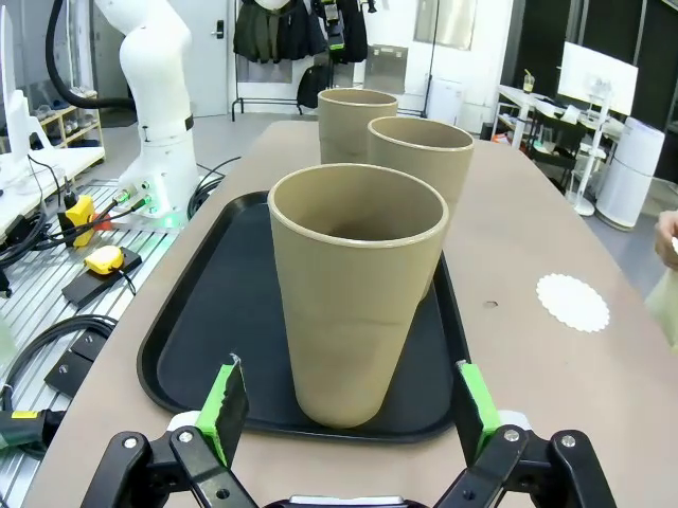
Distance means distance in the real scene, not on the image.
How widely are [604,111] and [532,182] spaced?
2.310 meters

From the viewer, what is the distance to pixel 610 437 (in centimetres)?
23.9

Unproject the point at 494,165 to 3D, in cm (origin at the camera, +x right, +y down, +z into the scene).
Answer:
(30.9, -20.2, 70.6)

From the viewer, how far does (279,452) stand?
234 millimetres

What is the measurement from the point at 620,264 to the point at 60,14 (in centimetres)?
470.7

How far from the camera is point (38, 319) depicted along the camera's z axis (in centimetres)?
48.3

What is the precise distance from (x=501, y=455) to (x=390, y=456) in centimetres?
17.4

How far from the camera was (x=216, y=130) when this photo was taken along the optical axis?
3484mm

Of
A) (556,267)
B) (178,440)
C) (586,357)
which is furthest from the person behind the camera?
(556,267)

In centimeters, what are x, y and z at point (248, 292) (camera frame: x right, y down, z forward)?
(-8.7, 2.5, 35.7)

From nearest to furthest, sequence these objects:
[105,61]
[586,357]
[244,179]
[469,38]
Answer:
[586,357] < [244,179] < [469,38] < [105,61]

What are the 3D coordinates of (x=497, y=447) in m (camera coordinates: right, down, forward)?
(0.040, 0.046, 0.085)

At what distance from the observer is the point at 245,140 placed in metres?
3.259

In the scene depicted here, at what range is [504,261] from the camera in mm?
434

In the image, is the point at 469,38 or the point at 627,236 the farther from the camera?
the point at 469,38

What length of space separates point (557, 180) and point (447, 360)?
9.713 feet

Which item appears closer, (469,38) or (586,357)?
(586,357)

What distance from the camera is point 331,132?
1.230 feet

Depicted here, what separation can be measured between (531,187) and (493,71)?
11.894 feet

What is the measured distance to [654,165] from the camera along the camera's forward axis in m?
2.096

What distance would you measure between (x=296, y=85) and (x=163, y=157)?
354.9cm

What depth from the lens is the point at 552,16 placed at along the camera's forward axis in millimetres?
3032

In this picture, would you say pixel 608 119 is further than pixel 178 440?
Yes
